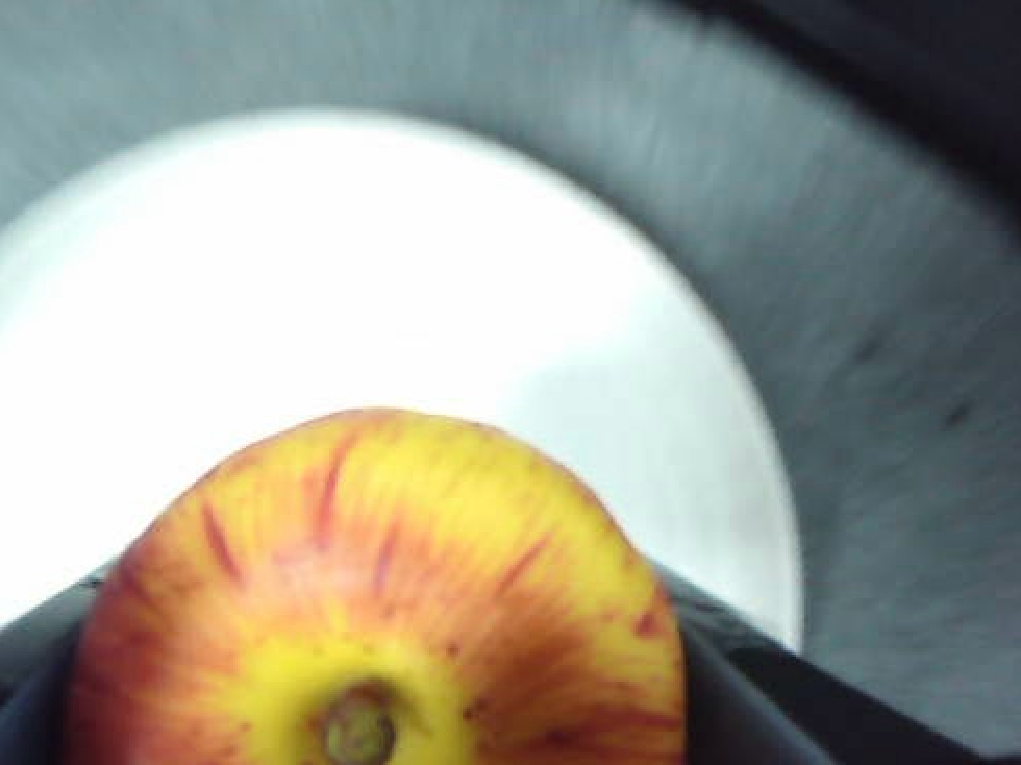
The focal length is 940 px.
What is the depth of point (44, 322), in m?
0.22
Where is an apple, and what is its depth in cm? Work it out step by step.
Pixel: (388, 618)
Endpoints: (78, 653), (680, 653)
Size in the image = 680 − 78 = 602 px
Physical size ≈ 6.1 cm
Depth = focal length × physical size ÷ size in the image = 940 × 6.1 ÷ 602 = 9.5 cm
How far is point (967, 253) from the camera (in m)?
0.22
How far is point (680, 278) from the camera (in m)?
0.23
